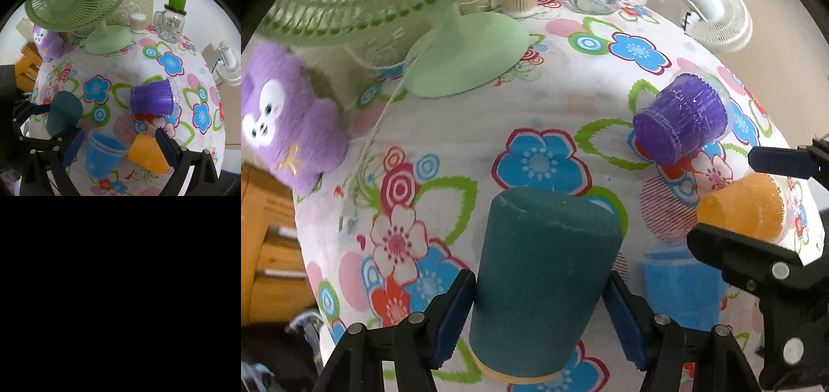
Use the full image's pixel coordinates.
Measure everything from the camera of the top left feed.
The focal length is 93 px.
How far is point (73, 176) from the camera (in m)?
0.172
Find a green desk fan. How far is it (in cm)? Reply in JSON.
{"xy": [108, 40], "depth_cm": 25.0}
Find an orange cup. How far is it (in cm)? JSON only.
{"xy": [148, 155], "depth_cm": 12.2}
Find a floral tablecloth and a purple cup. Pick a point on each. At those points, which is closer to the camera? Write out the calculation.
Floral tablecloth: pixel (128, 67), depth ≈ 23.3 cm
Purple cup: pixel (151, 98), depth ≈ 14.4 cm
Comparison: 14.4 < 23.3
Answer: purple cup
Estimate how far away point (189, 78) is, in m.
0.202
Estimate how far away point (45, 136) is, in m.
0.213
